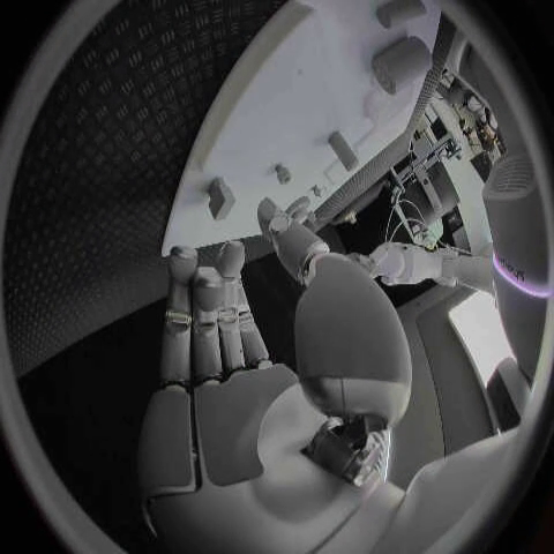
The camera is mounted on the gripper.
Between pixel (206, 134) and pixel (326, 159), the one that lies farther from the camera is pixel (326, 159).
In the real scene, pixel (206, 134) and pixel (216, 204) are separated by 48 mm, point to point.
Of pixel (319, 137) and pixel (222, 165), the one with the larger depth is pixel (319, 137).
